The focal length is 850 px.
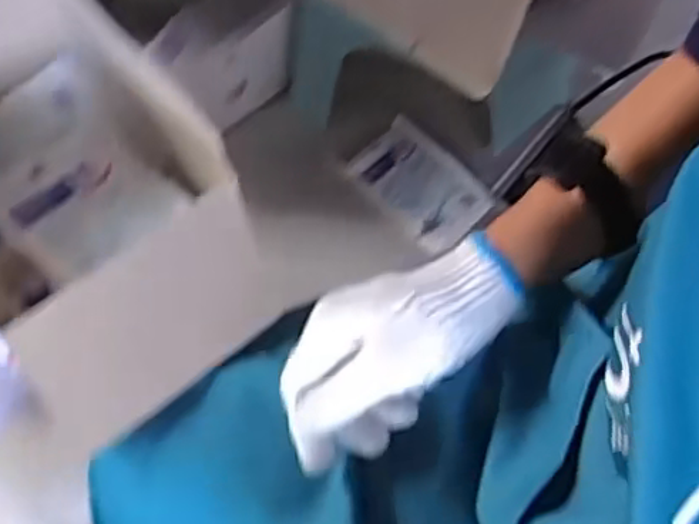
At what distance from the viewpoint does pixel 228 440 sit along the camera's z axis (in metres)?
0.525

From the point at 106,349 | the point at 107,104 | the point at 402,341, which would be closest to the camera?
the point at 402,341

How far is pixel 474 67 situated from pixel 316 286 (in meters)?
0.386

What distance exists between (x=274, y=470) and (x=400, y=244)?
0.671 metres

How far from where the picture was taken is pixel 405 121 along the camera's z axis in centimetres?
124.1

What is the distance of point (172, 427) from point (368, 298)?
0.155m

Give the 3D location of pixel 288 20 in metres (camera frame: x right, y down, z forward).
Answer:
(-0.081, -0.322, 1.135)

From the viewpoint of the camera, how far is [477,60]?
85.3cm

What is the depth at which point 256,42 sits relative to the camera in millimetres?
1134

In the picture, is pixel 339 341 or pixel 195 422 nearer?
pixel 339 341

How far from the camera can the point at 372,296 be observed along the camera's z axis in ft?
1.573

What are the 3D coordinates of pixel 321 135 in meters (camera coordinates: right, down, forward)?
(-0.042, -0.186, 1.257)

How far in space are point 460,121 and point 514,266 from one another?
2.567ft

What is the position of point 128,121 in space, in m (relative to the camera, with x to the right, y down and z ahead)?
(-0.207, -0.132, 0.804)

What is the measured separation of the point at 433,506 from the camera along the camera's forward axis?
0.514 metres

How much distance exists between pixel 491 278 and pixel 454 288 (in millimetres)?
21

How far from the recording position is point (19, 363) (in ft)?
1.803

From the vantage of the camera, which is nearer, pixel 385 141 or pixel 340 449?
pixel 340 449

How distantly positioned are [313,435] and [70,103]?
18.38 inches

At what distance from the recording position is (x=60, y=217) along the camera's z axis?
686 millimetres

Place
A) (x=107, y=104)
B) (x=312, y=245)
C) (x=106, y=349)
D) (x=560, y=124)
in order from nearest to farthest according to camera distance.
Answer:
(x=560, y=124)
(x=106, y=349)
(x=107, y=104)
(x=312, y=245)

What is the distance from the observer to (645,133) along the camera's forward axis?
46.6 centimetres

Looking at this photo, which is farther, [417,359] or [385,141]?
[385,141]
